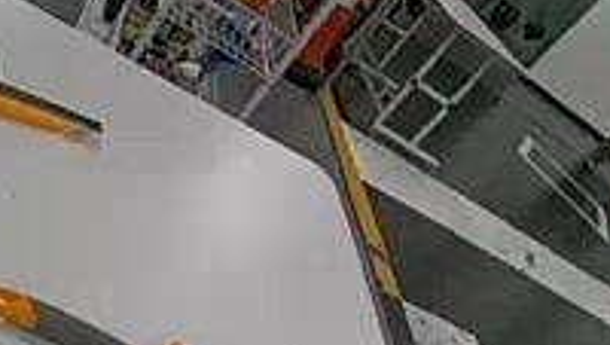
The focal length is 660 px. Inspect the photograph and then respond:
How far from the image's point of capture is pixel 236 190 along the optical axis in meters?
0.712

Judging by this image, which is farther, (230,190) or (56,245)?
(230,190)

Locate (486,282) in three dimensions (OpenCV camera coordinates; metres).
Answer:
(0.849, 0.527, 3.211)

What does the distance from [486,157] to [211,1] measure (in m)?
4.099

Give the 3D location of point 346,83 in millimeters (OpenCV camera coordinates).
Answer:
(235, -531, 4184)

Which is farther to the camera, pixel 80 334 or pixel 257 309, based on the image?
pixel 257 309

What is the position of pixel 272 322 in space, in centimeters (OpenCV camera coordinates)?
(-2.9, 13.2, 57.6)

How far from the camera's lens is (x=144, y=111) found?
2.348 feet

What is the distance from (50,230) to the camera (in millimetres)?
480

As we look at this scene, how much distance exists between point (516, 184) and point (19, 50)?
485.7 cm

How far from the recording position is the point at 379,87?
14.093 feet

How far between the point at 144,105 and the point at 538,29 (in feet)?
26.347

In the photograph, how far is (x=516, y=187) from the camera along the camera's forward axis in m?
5.078

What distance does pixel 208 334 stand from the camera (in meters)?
0.507

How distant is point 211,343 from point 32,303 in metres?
0.155

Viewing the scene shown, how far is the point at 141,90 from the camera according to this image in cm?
74.9

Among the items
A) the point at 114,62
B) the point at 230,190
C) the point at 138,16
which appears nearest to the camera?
the point at 230,190

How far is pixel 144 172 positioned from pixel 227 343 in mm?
198

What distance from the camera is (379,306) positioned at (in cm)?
237.5

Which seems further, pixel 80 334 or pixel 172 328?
pixel 172 328

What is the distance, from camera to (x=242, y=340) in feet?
1.736

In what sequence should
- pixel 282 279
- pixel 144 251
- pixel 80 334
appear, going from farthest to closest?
1. pixel 282 279
2. pixel 144 251
3. pixel 80 334

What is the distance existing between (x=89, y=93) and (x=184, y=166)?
122 mm
